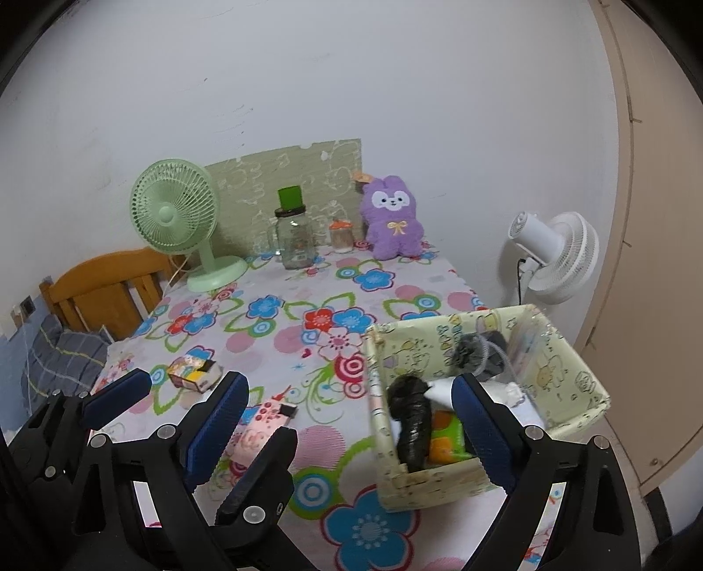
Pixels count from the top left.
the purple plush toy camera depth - 60 centimetres
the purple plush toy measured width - 12 centimetres
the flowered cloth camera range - 43 centimetres
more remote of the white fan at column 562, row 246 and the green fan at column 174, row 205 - the white fan
